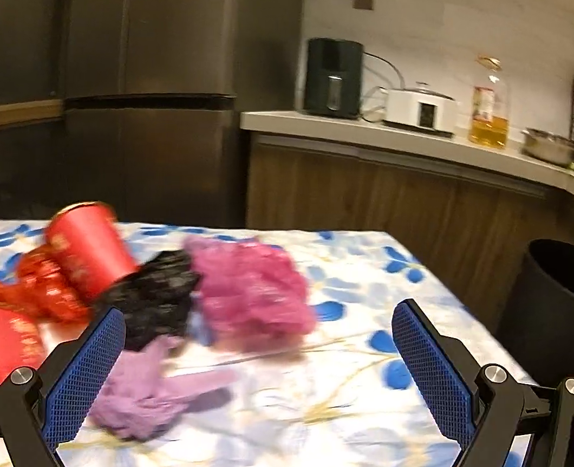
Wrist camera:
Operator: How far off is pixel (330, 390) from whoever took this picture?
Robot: 8.8 inches
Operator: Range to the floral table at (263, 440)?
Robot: 7.1 inches
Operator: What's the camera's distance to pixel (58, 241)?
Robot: 8.9 inches
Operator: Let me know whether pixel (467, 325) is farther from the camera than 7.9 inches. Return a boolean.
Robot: true
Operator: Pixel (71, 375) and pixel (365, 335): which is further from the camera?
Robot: pixel (365, 335)
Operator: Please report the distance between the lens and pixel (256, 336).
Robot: 10.7 inches
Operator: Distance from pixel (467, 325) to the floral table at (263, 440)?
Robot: 10.6 inches
